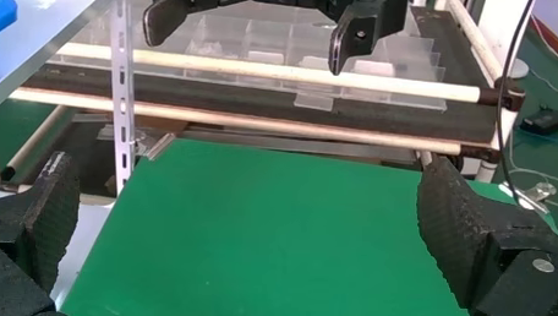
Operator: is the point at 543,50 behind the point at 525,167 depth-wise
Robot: yes
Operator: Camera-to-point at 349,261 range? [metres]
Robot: Looks like 0.69m.
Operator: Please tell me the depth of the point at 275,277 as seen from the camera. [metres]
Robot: About 0.66m from the camera.
